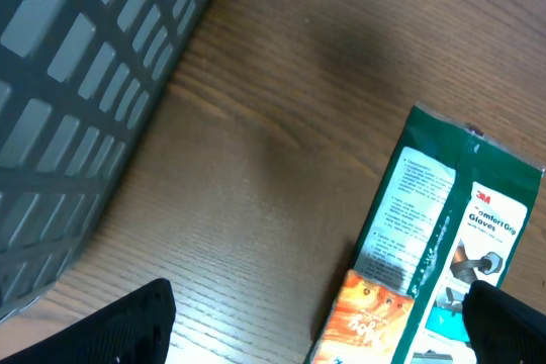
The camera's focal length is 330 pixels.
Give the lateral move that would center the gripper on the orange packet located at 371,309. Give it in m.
0.040 meters right

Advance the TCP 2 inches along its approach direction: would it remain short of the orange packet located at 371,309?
yes

